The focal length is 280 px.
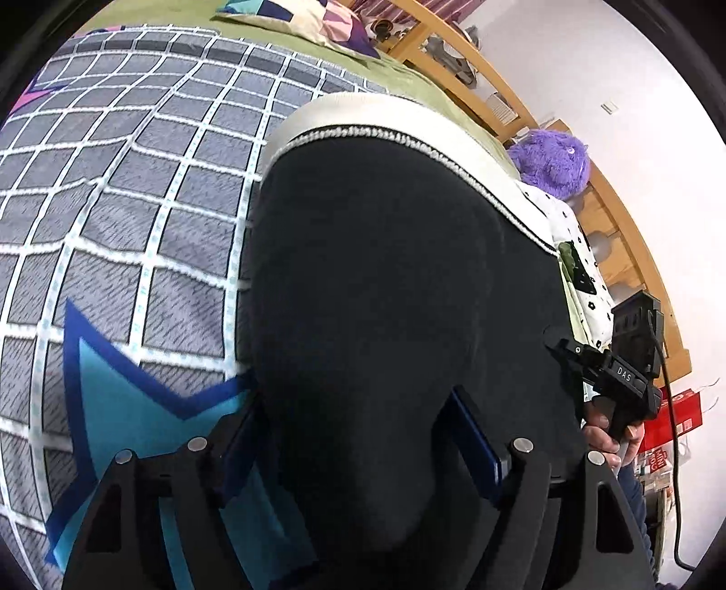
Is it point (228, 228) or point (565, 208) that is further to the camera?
point (565, 208)

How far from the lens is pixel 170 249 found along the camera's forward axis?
10.3cm

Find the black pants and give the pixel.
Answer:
[399,282]

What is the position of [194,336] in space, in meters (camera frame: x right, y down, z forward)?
(-0.066, 0.008, 0.099)

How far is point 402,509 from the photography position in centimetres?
7.8

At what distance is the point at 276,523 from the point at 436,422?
0.246 ft

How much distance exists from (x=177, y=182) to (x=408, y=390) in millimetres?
152

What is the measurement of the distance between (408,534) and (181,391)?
0.098 metres

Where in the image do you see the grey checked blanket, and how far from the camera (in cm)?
(136, 191), 9.9 cm

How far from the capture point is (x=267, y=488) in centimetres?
8.9

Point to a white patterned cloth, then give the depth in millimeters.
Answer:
(576,254), 704 millimeters

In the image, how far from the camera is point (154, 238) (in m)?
0.100

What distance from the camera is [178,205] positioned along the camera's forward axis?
4.40 inches

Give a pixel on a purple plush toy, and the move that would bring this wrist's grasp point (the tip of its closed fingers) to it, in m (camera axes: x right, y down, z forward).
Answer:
(551, 161), offset (0.819, -0.689, 0.710)

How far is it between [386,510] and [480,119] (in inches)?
53.65

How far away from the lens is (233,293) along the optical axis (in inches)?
4.55

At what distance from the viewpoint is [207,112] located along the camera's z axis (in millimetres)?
144

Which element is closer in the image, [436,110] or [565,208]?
[436,110]

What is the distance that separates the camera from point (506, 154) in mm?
984

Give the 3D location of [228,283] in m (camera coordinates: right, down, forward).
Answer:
(-0.058, -0.015, 0.116)

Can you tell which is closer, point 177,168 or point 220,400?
point 220,400
